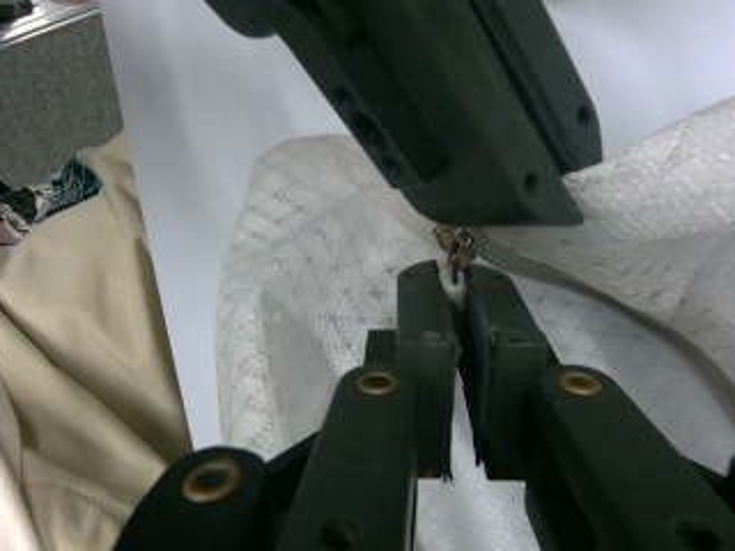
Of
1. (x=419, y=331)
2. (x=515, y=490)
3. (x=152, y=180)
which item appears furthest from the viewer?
(x=152, y=180)

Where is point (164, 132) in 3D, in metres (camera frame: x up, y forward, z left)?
(0.044, 0.158, 0.062)

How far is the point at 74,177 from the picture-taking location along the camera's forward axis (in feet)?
0.90

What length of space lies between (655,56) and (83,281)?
22.5cm

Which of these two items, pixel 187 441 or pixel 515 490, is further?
pixel 187 441

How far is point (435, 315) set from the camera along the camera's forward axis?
0.237 ft

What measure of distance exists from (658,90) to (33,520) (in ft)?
0.72

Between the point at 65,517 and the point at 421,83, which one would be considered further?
the point at 65,517

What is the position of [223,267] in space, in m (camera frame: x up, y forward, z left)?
(0.002, 0.141, 0.039)

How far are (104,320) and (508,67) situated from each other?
20.3cm

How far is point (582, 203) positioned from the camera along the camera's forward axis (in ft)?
0.22

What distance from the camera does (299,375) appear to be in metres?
0.13

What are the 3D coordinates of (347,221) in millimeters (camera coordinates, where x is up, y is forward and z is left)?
(14, 135, 5)

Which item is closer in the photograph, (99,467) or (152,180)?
(152,180)

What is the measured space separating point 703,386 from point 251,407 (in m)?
0.11

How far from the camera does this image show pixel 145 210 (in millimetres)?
151

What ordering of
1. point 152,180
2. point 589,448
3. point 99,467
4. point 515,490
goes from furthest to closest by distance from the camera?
point 99,467 → point 152,180 → point 515,490 → point 589,448

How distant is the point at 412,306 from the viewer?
2.98 inches

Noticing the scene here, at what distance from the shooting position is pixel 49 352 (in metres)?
0.21

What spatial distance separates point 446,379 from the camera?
0.06m

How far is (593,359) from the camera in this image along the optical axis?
0.12 metres

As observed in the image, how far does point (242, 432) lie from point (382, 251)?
57mm
